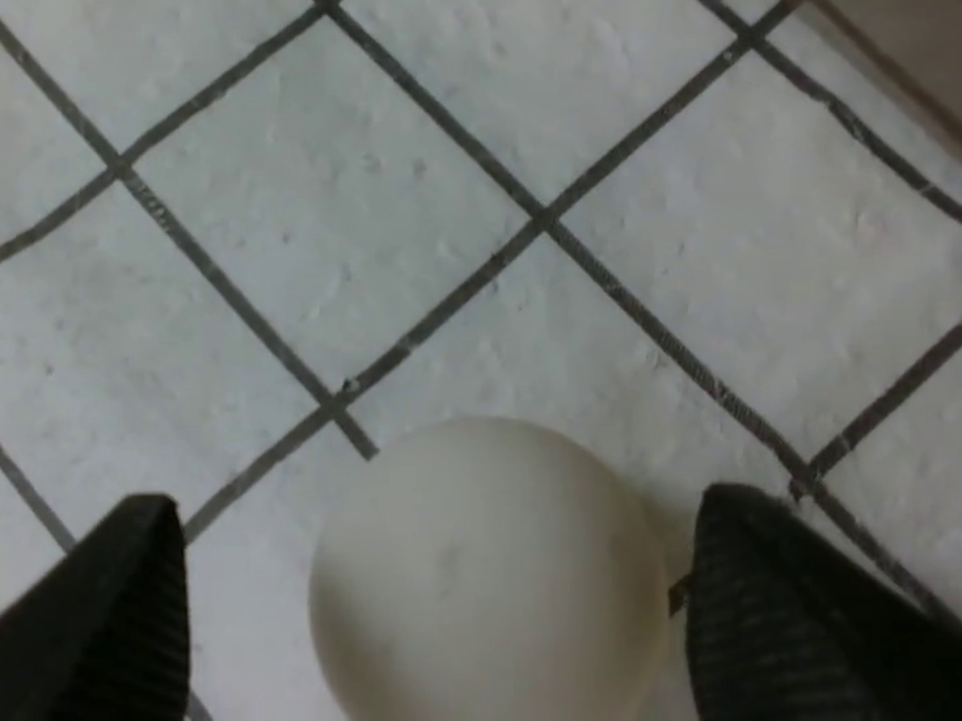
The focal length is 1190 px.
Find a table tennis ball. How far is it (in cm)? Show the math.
Location: (489, 572)
Edges: (312, 569), (663, 569)
Apparent size = 663 - 312 = 351 px
Real size ~ 3.8 cm
Depth = focal length * real size / apparent size = 1190 * 3.8 / 351 = 12.9 cm
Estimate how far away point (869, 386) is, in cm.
15.4
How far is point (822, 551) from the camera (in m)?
0.101
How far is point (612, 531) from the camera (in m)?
0.126
